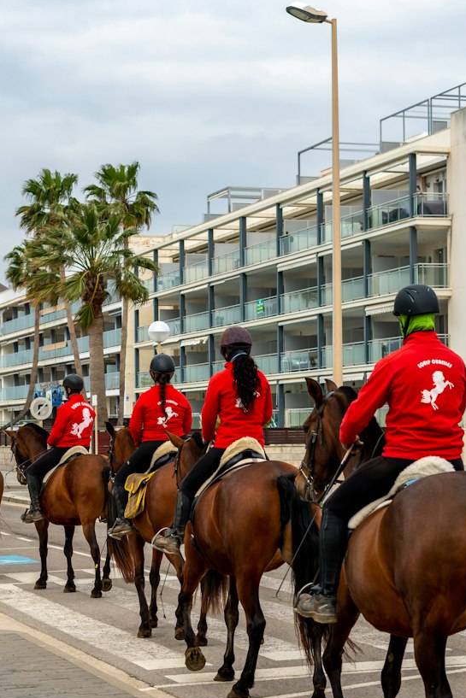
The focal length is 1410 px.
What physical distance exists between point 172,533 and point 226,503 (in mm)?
1297

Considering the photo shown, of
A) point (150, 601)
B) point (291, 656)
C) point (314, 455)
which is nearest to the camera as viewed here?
point (314, 455)

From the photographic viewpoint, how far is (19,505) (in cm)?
3846

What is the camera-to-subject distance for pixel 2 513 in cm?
3429

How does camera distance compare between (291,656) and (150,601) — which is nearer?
(291,656)

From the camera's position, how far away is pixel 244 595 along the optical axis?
9.87 m

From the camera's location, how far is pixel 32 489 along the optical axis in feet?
55.7

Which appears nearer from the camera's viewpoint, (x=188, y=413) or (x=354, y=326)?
(x=188, y=413)

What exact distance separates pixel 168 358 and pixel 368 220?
45506mm

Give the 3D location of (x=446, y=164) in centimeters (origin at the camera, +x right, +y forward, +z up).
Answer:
(821, 5514, 707)

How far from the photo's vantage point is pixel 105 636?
13.1 m

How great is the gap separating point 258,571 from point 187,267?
6839 centimetres

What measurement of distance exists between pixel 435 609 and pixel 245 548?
3.25 metres

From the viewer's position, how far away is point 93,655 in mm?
11927

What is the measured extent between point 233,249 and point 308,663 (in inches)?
2708

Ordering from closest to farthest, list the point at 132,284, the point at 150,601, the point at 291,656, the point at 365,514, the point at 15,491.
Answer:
the point at 365,514 < the point at 291,656 < the point at 150,601 < the point at 15,491 < the point at 132,284

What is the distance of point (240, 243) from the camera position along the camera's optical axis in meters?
71.7

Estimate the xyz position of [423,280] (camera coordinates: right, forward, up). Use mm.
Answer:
(7062, 52781, 2516)

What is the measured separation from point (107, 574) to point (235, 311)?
55650mm

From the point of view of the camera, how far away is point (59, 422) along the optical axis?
16.7m

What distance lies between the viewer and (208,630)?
529 inches

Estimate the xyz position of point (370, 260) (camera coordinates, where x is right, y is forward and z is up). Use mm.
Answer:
(5664, 58677, 3640)
